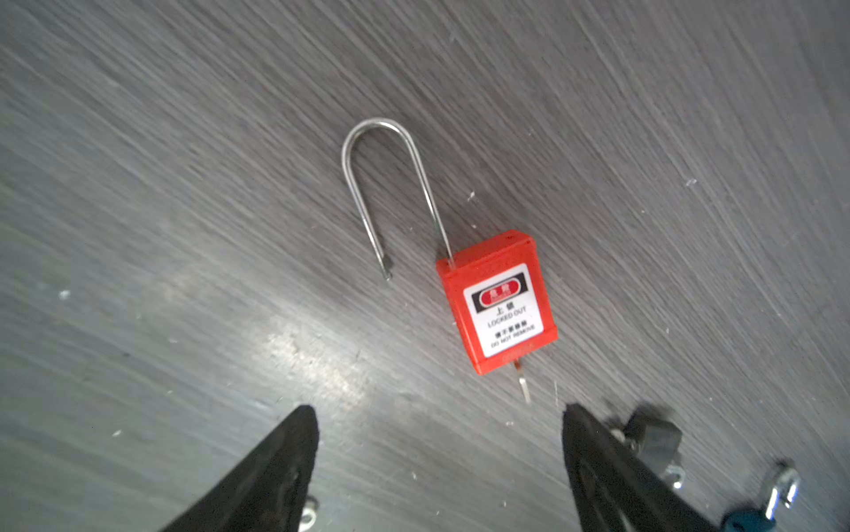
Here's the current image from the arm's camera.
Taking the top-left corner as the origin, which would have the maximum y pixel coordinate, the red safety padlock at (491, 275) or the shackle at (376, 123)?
The red safety padlock.
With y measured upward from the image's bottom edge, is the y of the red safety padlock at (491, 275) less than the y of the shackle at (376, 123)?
Yes.
